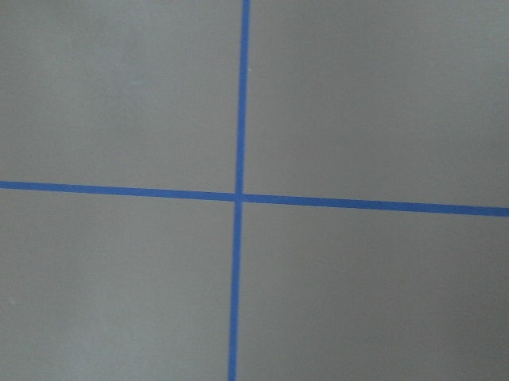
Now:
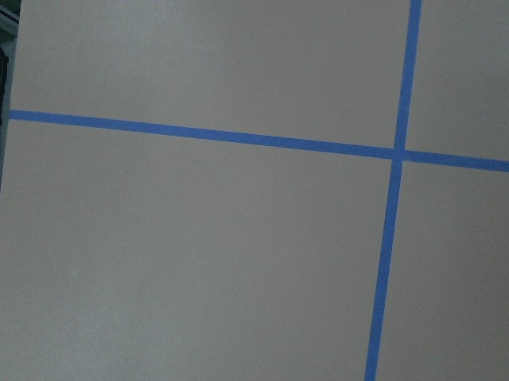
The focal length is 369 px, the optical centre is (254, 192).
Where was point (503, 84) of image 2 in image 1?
[314, 138]
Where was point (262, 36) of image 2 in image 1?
[140, 114]
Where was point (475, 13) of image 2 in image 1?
[291, 87]
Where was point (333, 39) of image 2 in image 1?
[190, 113]
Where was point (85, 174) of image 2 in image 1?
[18, 225]
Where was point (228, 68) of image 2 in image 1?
[117, 139]
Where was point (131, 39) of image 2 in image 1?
[48, 122]
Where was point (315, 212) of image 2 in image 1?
[185, 244]
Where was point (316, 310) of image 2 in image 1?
[191, 320]
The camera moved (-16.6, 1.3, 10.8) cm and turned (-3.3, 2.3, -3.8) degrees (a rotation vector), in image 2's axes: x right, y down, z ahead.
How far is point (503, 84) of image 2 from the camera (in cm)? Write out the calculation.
Match in image 1: (314, 138)
Lens distortion: small
With the camera's turn undone = (314, 138) rotated by (3.3, -2.3, 3.8) degrees = (304, 120)
Disparity in x = 304 − 503 = -199 px
Pixels from centre = 304 − 254 = 50 px
Depth = (focal length × move right − pixels from centre × move ahead) ÷ disparity = (369 × (-16.6) − 50 × 10.8) ÷ (-199) = (-6125.4 − 540) ÷ (-199) = -6665.4 ÷ (-199) = 33.5 cm
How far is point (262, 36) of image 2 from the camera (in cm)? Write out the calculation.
Match in image 1: (140, 114)
Lens distortion: small
With the camera's turn undone = (140, 114) rotated by (3.3, -2.3, 3.8) degrees = (128, 82)
Disparity in x = 128 − 262 = -134 px
Pixels from centre = 128 − 254 = -126 px
Depth = (focal length × move right − pixels from centre × move ahead) ÷ disparity = (369 × (-16.6) − (-126) × 10.8) ÷ (-134) = (-6125.4 − (-1360.8)) ÷ (-134) = -4764.6 ÷ (-134) = 35.6 cm
